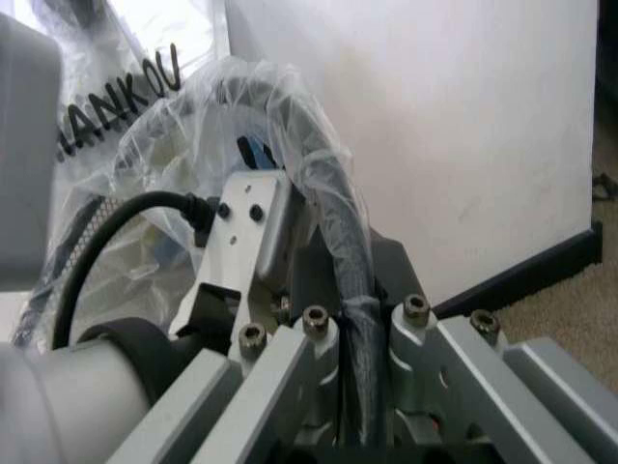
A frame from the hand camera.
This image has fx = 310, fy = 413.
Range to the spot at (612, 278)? The depth is 45.6 cm.
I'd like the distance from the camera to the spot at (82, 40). Estimated at 30.4 cm.
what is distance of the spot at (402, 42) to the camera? 35.2 cm from the camera.
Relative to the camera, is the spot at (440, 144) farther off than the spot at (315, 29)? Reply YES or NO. YES
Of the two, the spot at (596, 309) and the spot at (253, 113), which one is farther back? I'd go with the spot at (596, 309).
